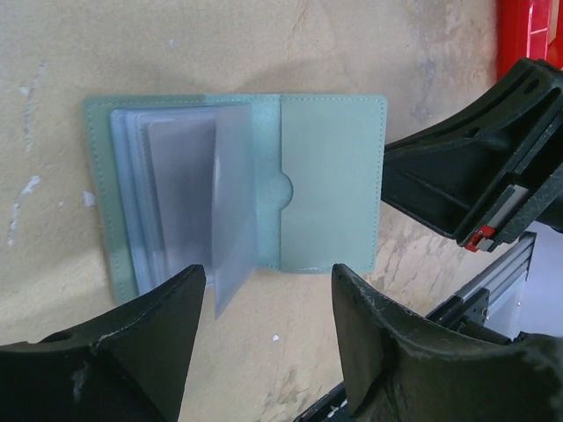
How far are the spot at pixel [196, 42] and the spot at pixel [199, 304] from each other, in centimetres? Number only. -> 12.4
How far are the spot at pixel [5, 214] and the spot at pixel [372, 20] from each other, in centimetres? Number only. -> 24.3
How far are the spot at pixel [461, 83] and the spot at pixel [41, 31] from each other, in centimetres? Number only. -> 34.4
